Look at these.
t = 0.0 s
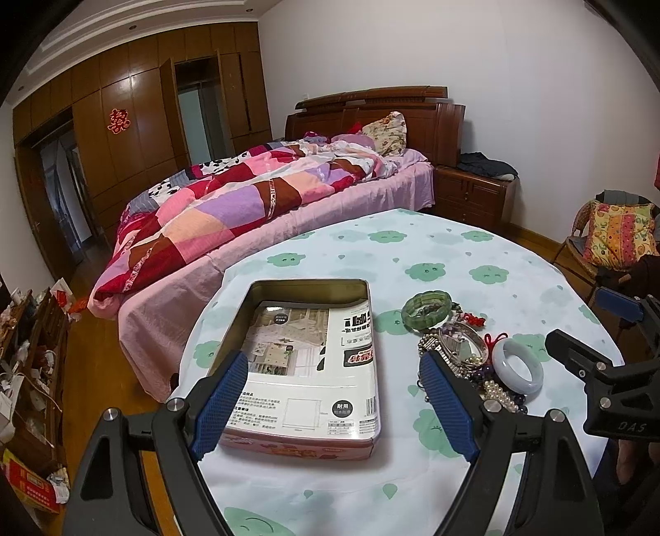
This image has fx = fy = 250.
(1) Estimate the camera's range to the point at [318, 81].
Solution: 210.8 centimeters.
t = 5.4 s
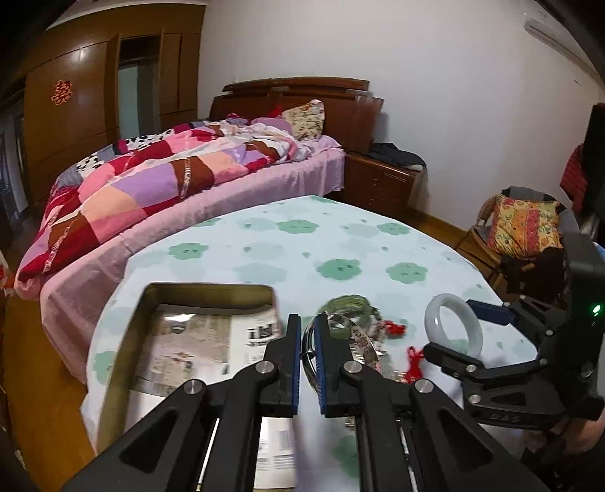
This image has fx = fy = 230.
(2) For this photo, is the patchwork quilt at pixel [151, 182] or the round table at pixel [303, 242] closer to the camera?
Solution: The round table.
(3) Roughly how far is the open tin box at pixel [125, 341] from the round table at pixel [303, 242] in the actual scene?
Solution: 28.6 centimeters.
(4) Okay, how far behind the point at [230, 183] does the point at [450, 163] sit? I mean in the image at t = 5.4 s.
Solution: 46.9 centimeters.
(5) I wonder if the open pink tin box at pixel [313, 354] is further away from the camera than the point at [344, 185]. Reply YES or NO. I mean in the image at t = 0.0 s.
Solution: NO.
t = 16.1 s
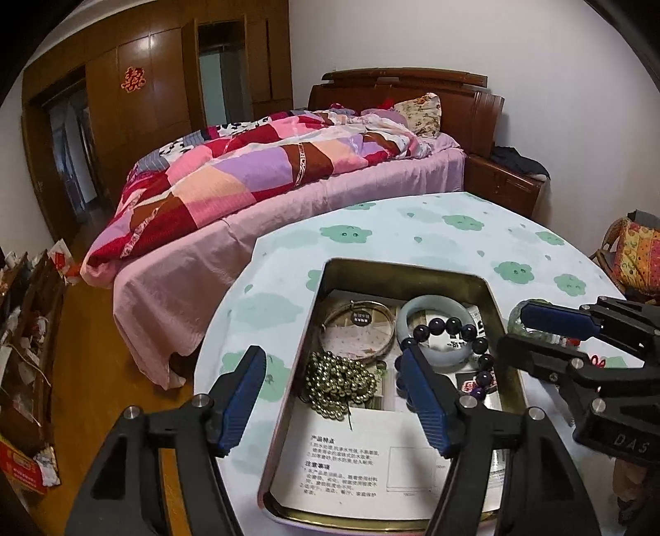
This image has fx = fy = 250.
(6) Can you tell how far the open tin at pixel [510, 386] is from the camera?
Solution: 13.2 centimeters.
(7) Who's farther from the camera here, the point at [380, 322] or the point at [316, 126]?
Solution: The point at [316, 126].
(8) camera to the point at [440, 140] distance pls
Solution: 133.9 centimeters.
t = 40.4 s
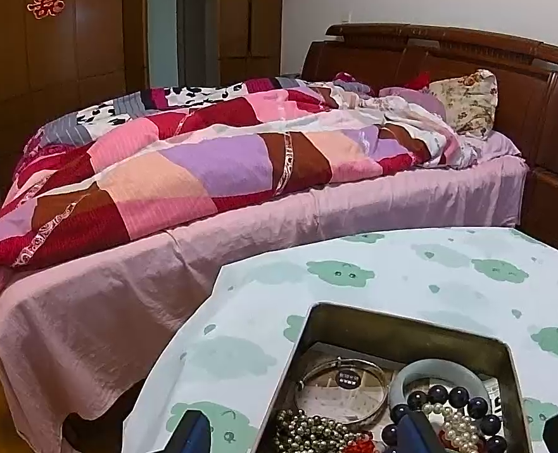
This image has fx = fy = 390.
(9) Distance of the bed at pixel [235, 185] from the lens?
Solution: 89.4 centimeters.
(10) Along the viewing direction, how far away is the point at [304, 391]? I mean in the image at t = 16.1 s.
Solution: 16.1 centimeters.
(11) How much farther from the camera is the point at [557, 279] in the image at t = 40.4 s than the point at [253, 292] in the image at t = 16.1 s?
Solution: 12.6 centimeters.
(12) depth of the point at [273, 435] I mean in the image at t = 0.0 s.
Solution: 16.0 centimeters.
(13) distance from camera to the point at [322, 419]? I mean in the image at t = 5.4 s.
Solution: 16.9 centimeters.
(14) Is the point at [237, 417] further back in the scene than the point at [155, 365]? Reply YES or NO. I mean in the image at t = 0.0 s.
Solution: NO.
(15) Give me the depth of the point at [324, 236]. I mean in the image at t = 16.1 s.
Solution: 31.9 centimeters.
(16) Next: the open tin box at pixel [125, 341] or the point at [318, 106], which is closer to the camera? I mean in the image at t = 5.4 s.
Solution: The open tin box at pixel [125, 341].
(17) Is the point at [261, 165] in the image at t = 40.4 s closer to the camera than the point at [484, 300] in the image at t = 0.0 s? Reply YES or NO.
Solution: NO.
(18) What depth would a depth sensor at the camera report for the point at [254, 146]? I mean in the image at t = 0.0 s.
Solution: 298.8 centimeters.
